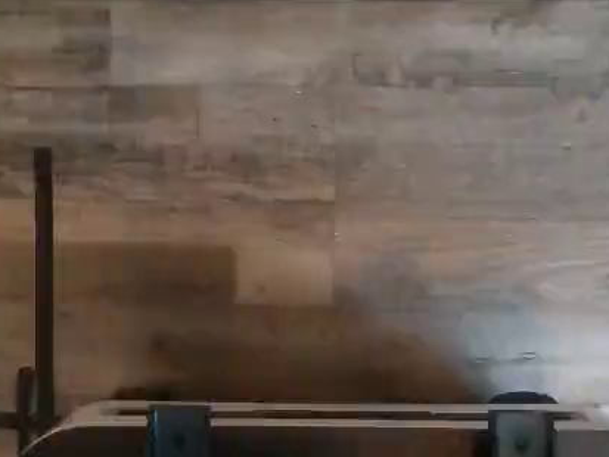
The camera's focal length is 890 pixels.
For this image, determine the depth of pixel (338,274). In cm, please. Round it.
Approximately 97 cm.
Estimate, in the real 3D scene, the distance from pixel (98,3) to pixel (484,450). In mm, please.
Approximately 628 mm.
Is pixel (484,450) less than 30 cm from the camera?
No.
